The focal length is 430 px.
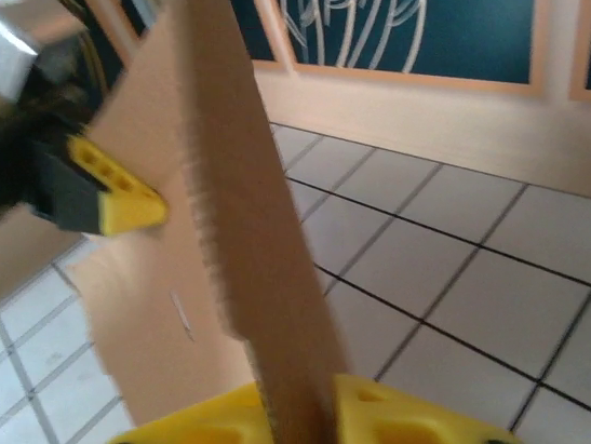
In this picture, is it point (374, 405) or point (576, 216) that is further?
point (576, 216)

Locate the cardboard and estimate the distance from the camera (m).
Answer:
(266, 259), 0.082 m

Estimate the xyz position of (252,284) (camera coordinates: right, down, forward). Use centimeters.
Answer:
(-0.7, 1.1, 7.4)

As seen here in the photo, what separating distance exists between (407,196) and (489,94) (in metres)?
0.135

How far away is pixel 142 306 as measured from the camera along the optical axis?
0.299 meters

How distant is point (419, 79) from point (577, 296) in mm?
262

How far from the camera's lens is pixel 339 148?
0.610 m

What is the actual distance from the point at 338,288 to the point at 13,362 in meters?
0.406

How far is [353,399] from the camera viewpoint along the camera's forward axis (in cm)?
7.5

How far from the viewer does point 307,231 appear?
504mm

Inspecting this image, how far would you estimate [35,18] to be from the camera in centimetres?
20.3

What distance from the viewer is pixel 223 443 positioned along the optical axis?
70mm

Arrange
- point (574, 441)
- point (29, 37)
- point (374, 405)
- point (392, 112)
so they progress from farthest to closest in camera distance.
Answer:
1. point (392, 112)
2. point (574, 441)
3. point (29, 37)
4. point (374, 405)

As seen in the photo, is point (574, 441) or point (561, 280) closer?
point (574, 441)

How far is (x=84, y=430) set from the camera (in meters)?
0.400

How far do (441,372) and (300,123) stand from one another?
448 millimetres

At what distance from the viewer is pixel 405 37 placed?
439 millimetres

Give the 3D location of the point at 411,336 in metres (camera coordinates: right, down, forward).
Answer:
(0.100, 0.099, 0.364)
